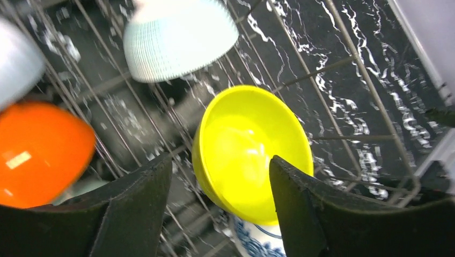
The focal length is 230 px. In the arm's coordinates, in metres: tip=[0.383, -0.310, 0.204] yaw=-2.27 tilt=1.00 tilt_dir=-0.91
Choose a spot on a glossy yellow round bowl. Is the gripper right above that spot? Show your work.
Glossy yellow round bowl: pixel (250, 130)
Going straight down, the gripper lands at: (180, 154)
Error right in the picture ≈ 0.051 m
Error up in the picture ≈ 0.025 m
Picture right, in the arm's axes = (cos(yaw), sin(yaw)) = (cos(-2.27), sin(-2.27)) = (-0.644, -0.765)
Picture up, in the arm's axes = (-sin(yaw), cos(yaw)) = (0.765, -0.644)
Move = error right · picture right + error up · picture up = 0.051 · (-0.644, -0.765) + 0.025 · (0.765, -0.644) = (-0.014, -0.055) m
Target = tip + move = (0.383, -0.310) + (-0.014, -0.055) = (0.369, -0.365) m
Length of the move = √((-0.014)² + (-0.055)²) = 0.057 m
Lined up (within 0.02 m)? 0.057 ≥ 0.02, so no
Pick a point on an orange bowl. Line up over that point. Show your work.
Orange bowl: pixel (46, 137)
Going straight down, the gripper lands at: (180, 154)
Error right in the picture ≈ -0.121 m
Error up in the picture ≈ 0.015 m
Picture right, in the arm's axes = (cos(yaw), sin(yaw)) = (cos(-2.27), sin(-2.27)) = (-0.644, -0.765)
Picture up, in the arm's axes = (-sin(yaw), cos(yaw)) = (0.765, -0.644)
Move = error right · picture right + error up · picture up = -0.121 · (-0.644, -0.765) + 0.015 · (0.765, -0.644) = (0.089, 0.083) m
Target = tip + move = (0.383, -0.310) + (0.089, 0.083) = (0.472, -0.227) m
Length of the move = √(0.089² + 0.083²) = 0.122 m
Already lined up (within 0.02 m)? 0.122 ≥ 0.02, so no
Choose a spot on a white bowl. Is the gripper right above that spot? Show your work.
White bowl: pixel (182, 32)
Going straight down, the gripper lands at: (180, 154)
Error right in the picture ≈ -0.021 m
Error up in the picture ≈ 0.097 m
Picture right, in the arm's axes = (cos(yaw), sin(yaw)) = (cos(-2.27), sin(-2.27)) = (-0.644, -0.765)
Picture up, in the arm's axes = (-sin(yaw), cos(yaw)) = (0.765, -0.644)
Move = error right · picture right + error up · picture up = -0.021 · (-0.644, -0.765) + 0.097 · (0.765, -0.644) = (0.088, -0.046) m
Target = tip + move = (0.383, -0.310) + (0.088, -0.046) = (0.471, -0.356) m
Length of the move = √(0.088² + (-0.046)²) = 0.099 m
Lined up (within 0.02 m)? 0.099 ≥ 0.02, so no
